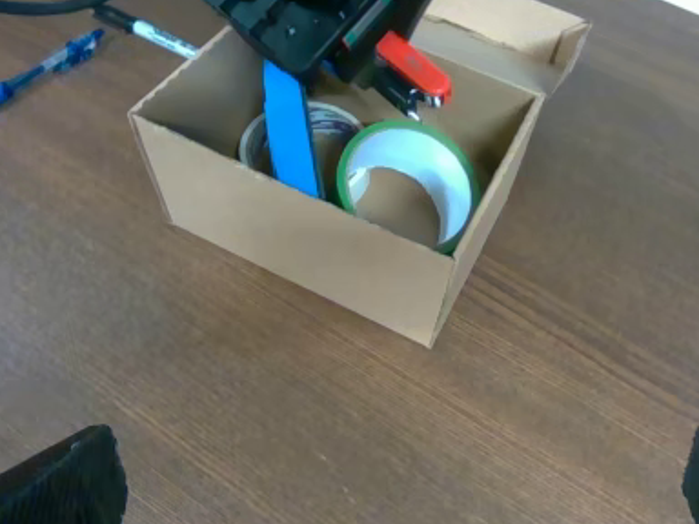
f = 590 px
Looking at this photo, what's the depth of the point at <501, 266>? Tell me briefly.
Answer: It's about 15.5 in away.
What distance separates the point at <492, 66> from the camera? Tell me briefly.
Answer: It's roughly 15.0 in from the lens.
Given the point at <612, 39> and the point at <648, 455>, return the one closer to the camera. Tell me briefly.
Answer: That's the point at <648, 455>.
